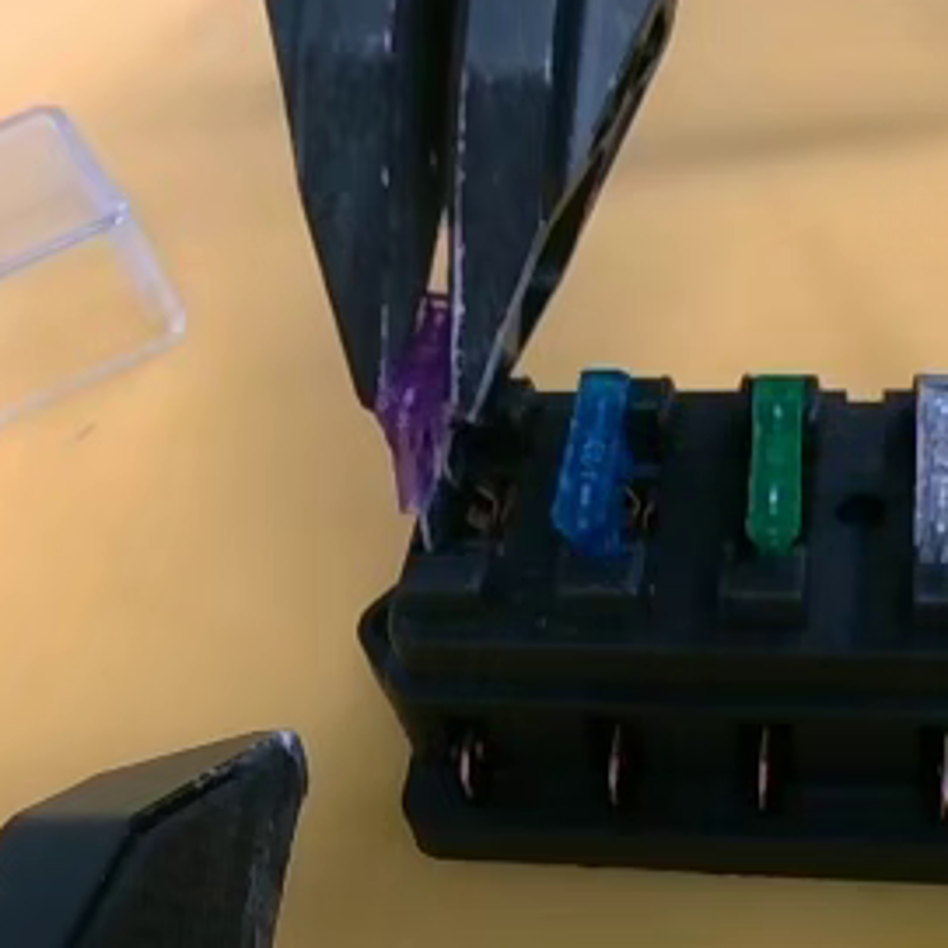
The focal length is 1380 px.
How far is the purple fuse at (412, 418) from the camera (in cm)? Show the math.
Physical span ≈ 1.8 cm
Opposite edges: (412, 330), (412, 512)
Apparent span = 512 − 330 = 182 px
Depth = focal length × physical span / apparent span = 1380 × 1.8 / 182 = 13.6 cm
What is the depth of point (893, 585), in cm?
13.0
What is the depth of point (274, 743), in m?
0.104
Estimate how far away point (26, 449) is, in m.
0.200
